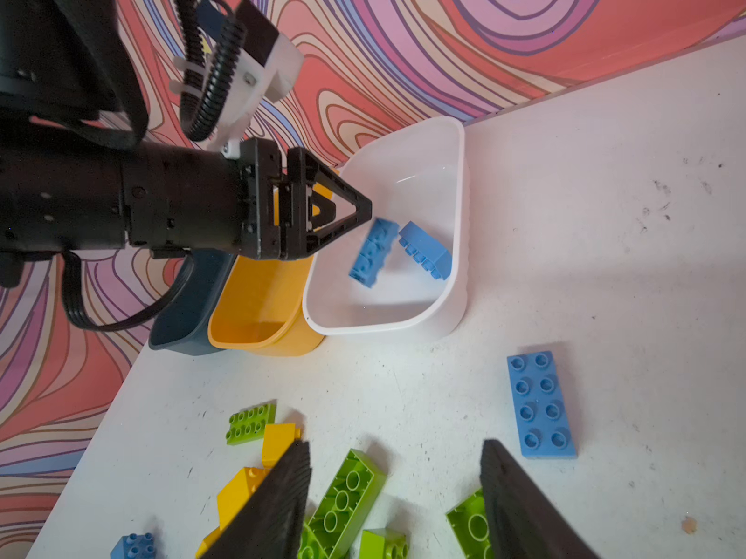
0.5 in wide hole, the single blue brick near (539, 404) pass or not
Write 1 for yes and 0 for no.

0

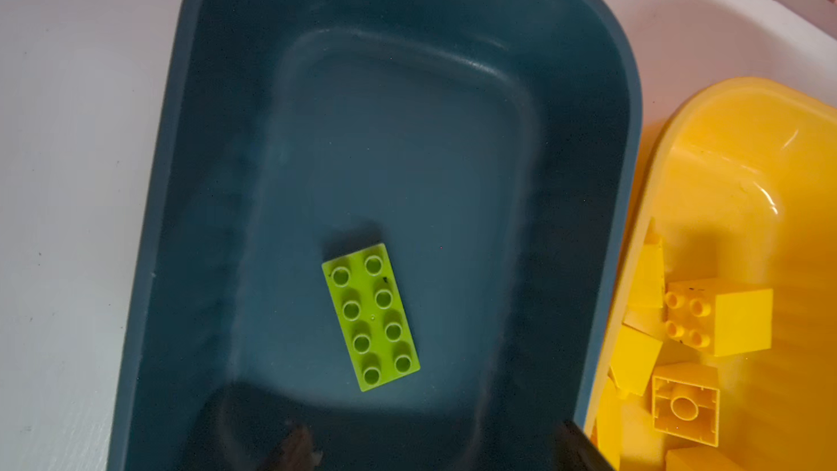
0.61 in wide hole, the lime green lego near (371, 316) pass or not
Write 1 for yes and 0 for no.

0

